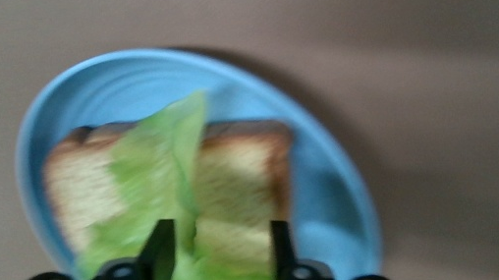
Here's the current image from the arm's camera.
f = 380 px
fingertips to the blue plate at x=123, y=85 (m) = 0.096
